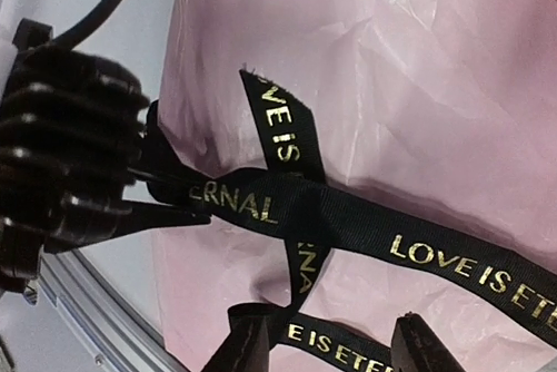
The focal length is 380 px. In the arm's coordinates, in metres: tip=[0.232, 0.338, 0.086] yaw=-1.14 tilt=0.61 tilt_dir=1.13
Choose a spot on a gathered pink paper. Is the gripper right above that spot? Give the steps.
Gathered pink paper: at (488, 69)
Where the gripper would land: (391, 269)
Gap right in the image ≈ 0.036 m
Gap up in the image ≈ 0.075 m
Image right, in the arm's axes = (cos(yaw), sin(yaw)) = (cos(-1.14), sin(-1.14)) = (0.418, -0.909)
Image up, in the arm's axes = (-sin(yaw), cos(yaw)) = (0.909, 0.418)
Move = gap right × image right + gap up × image up = 0.036 × (0.418, -0.909) + 0.075 × (0.909, 0.418) = (0.083, -0.001) m
Goal = tip + move = (0.232, 0.338) + (0.083, -0.001) = (0.315, 0.337) m
Distance to move = √(0.083² + (-0.001)²) = 0.083 m
Lined up (within 0.02 m)? 0.083 ≥ 0.02, so no
